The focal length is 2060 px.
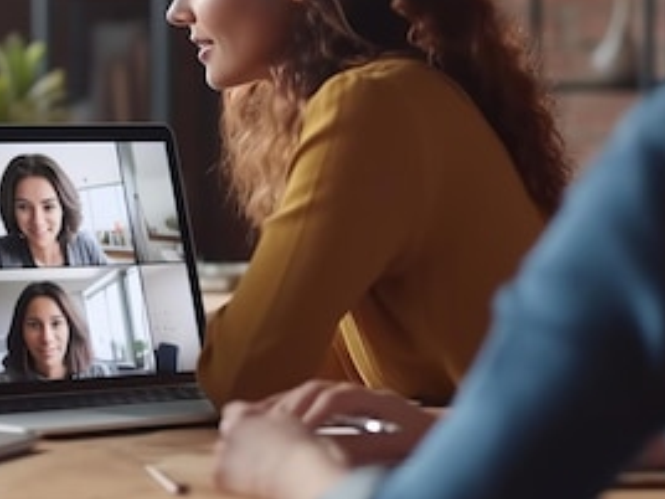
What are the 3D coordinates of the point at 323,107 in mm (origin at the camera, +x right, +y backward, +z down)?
(-7, -1578, -108)

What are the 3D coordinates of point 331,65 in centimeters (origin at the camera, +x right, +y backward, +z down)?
(0, -180, -16)

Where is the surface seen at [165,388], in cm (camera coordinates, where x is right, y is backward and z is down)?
(-13, -159, 11)

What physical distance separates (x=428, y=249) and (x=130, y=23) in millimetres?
4202

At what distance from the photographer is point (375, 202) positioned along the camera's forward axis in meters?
1.55

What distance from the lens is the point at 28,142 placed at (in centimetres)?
158

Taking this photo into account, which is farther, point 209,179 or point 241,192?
point 209,179

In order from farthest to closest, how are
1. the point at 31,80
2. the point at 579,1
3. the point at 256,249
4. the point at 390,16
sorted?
1. the point at 579,1
2. the point at 31,80
3. the point at 390,16
4. the point at 256,249

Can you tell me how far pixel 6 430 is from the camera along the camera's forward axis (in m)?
1.35

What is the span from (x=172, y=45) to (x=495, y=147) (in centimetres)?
436

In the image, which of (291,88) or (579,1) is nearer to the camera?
(291,88)

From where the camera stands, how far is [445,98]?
1654mm

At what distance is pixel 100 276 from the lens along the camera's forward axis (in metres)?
1.57

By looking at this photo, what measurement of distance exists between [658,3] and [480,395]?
5125 millimetres

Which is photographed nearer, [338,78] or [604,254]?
[604,254]

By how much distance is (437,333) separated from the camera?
5.38 feet

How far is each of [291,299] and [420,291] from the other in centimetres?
17

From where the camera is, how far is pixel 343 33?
1777mm

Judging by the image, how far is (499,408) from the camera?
868 millimetres

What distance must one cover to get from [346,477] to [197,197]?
512 centimetres

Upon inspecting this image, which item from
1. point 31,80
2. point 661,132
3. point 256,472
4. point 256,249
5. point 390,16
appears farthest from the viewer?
point 31,80

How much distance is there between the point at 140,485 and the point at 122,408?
298 millimetres

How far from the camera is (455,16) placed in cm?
181
